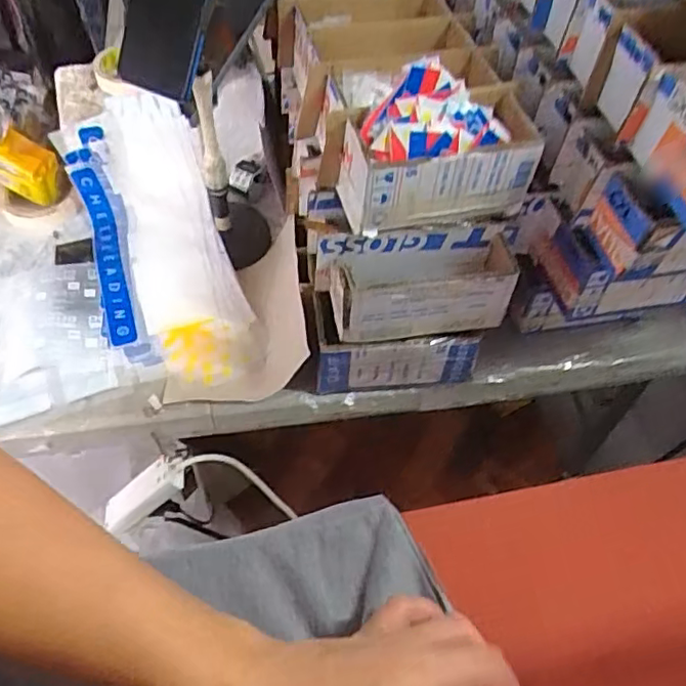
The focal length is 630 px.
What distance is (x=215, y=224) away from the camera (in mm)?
756

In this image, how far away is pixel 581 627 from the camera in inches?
14.94

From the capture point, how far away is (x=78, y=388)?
63.5 cm

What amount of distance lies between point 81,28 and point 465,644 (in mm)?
863

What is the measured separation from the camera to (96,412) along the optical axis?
0.613m

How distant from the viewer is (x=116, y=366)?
652 millimetres

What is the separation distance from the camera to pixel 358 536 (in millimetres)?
405

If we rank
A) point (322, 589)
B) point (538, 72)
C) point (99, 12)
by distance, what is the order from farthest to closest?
point (99, 12) > point (538, 72) > point (322, 589)

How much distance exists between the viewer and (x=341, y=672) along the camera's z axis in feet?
0.945

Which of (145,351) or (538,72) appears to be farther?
(145,351)

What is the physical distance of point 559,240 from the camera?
0.588m

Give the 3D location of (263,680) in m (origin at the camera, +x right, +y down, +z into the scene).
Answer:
(-0.036, 0.152, 0.282)

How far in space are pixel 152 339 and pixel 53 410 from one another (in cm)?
11.9

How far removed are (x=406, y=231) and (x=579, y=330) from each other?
264 mm

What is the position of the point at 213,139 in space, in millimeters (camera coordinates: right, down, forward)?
(-134, -210, 648)

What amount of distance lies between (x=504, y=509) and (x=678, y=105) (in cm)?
30.2

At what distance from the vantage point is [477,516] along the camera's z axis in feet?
1.375

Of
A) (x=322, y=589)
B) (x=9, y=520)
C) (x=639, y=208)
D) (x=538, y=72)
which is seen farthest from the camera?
(x=538, y=72)

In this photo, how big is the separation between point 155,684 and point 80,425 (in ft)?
1.259

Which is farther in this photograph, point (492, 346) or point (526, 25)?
point (492, 346)

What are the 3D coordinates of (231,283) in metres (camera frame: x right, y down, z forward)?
(-0.125, -0.068, 0.709)

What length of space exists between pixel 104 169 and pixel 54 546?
572 millimetres

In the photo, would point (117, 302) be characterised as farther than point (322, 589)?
Yes
